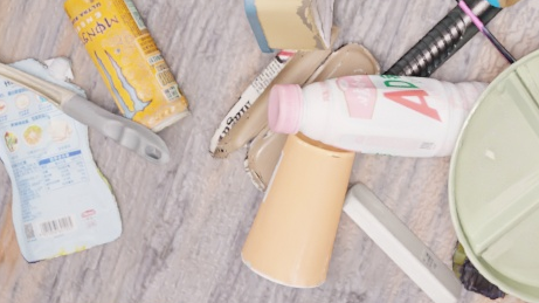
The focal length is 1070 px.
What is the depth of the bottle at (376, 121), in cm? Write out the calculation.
Endpoints: (269, 105), (466, 119)
Actual size ≈ 16.6 cm
Apparent size = √((466 - 269)² + (119 - 105)²) = 197 px
Distance from the camera = focal length × actual size / apparent size = 1070 × 16.6 / 197 = 90.2 cm
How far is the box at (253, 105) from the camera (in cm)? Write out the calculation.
Endpoints: (364, 46), (245, 167)
Actual size ≈ 15.0 cm
Apparent size = √((364 - 245)² + (167 - 46)²) = 170 px
Distance from the camera = focal length × actual size / apparent size = 1070 × 15.0 / 170 = 94.4 cm
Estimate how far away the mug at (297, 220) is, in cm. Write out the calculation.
Endpoints: (322, 144), (276, 283)
Actual size ≈ 12.6 cm
Apparent size = √((322 - 276)² + (283 - 144)²) = 146 px
Distance from the camera = focal length × actual size / apparent size = 1070 × 12.6 / 146 = 92.3 cm
